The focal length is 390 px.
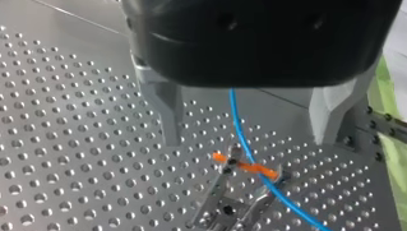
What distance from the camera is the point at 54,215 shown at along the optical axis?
0.305 meters

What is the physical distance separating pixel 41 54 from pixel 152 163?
0.171 meters

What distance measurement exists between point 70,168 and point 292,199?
0.213 meters

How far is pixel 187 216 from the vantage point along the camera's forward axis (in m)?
0.339

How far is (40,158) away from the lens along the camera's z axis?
1.098 ft

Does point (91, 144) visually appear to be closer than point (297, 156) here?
Yes

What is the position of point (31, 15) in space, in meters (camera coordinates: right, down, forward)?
(-0.197, -0.114, 0.455)

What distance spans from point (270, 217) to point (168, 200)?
0.098 m

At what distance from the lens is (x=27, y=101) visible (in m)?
0.371

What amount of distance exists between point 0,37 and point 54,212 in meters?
0.216

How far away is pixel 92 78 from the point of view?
418 mm

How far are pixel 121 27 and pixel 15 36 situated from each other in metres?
0.122

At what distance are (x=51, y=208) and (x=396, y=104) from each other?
19.76 inches

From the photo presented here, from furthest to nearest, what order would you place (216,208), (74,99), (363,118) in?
(363,118) > (74,99) > (216,208)

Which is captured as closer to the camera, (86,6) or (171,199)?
(171,199)

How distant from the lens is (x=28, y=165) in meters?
0.328

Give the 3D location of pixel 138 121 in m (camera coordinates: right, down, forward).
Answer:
(-0.066, 0.006, 0.395)

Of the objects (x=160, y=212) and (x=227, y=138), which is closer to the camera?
(x=160, y=212)

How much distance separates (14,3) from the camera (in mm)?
461

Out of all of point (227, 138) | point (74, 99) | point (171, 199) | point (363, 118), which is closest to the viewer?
point (171, 199)

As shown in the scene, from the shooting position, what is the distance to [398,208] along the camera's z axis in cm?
42.6

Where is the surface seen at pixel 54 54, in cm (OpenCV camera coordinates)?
(-16.0, -6.6, 42.5)

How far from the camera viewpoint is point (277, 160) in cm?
41.9
